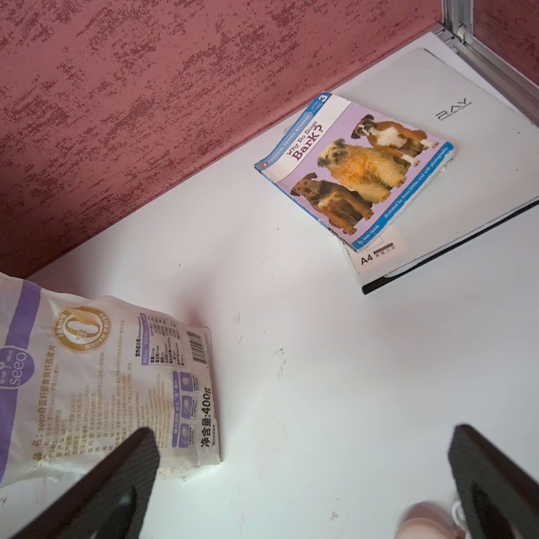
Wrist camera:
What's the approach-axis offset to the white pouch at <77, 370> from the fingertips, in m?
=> Estimated 0.130 metres.
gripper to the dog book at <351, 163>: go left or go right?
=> Right, no doubt.
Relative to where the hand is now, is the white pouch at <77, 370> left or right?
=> My answer: left.
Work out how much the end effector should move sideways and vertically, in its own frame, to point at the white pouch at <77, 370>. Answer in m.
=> You'd move 0.186 metres left and 0.097 metres down.
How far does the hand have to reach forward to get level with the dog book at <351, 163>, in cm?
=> Roughly 34.2 centimetres.
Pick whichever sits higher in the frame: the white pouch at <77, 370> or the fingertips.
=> In the frame, the white pouch at <77, 370> appears higher than the fingertips.
